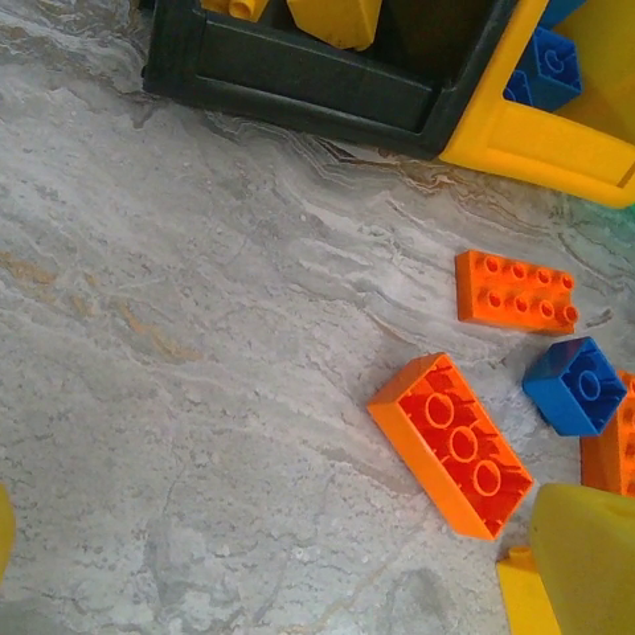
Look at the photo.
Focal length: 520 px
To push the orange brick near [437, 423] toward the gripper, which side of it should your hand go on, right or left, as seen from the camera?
right
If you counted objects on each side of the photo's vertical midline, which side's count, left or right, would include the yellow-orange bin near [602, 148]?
right
